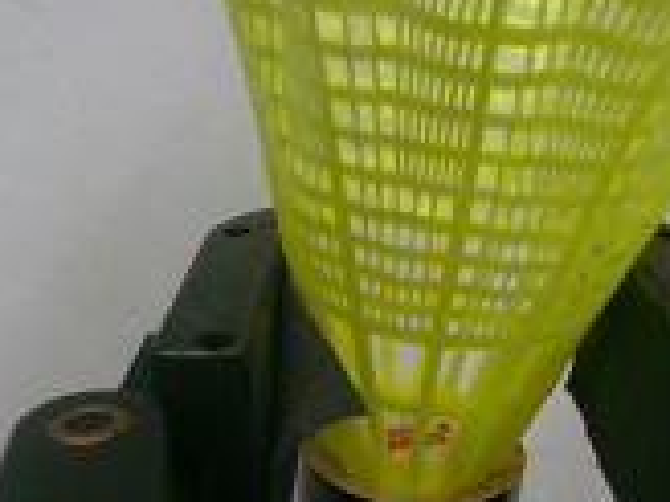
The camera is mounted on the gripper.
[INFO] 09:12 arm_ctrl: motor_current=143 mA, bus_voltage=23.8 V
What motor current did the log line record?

143 mA

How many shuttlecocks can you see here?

Just one

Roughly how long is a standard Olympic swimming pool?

50 metres

Give the depth of the shuttlecock located at (471,197) relative to the camera. Measure in mm. Roughly is fine.

74 mm.

Distance of the spot at (79,185) from the lens in mm? Roughly is fine.

211 mm.

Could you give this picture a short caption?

Yellow shuttlecock between dark gripper parts

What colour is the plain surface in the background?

Light grey

